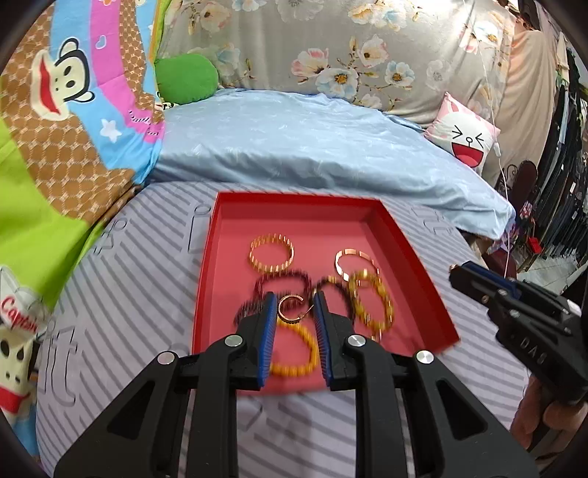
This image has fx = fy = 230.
i need the depth for the point at (261, 150) -> 43.4 centimeters
Between the point at (366, 187) and the point at (301, 312), how far is it? -> 34.6 centimeters
does the camera sit more than 110 centimeters from the point at (366, 187)
Yes or no? -> no
Give the depth of the point at (301, 312) relative to the camera. -> 22.7 centimeters
camera to the point at (391, 69) distance pls -> 84.6 centimeters
Tell me if the point at (206, 193) is beyond 70 centimeters from the camera. Yes or no? -> no
Range to the point at (249, 192)? -> 29.2 centimeters
